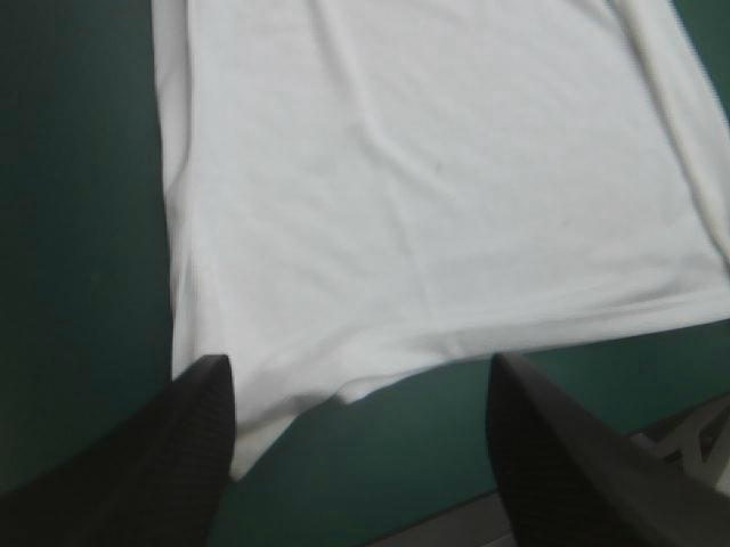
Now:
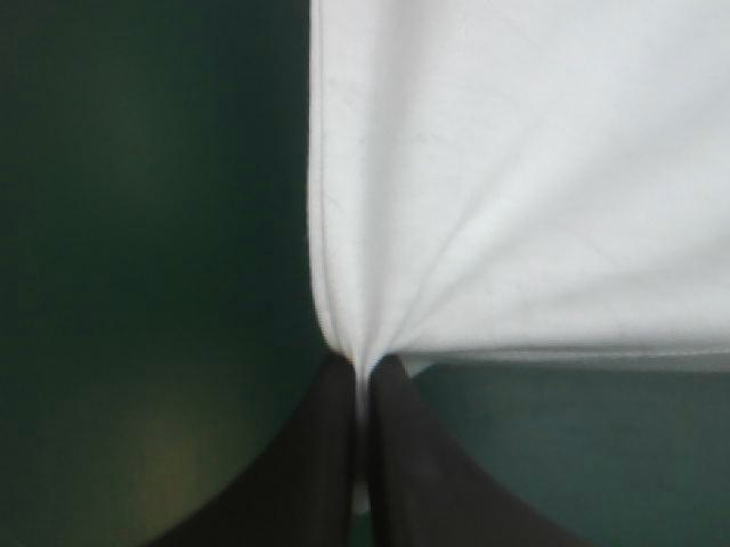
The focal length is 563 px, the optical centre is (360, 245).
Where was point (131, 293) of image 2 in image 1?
out of view
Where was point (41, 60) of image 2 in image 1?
out of view
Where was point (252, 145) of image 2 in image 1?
out of view
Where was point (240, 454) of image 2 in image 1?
out of view
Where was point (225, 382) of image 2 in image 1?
out of view
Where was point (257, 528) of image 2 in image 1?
on the gripper
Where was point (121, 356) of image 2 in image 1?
out of view
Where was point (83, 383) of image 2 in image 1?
out of view
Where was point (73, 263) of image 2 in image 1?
out of view
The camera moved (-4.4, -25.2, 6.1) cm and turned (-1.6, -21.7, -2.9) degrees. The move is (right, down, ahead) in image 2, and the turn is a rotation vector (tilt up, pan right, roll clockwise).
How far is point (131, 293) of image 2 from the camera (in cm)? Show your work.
Match in image 1: out of view, so can't triangulate
Depth: about 29.6 cm
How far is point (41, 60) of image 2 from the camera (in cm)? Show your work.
Match in image 1: out of view, so can't triangulate
Depth: about 32.9 cm
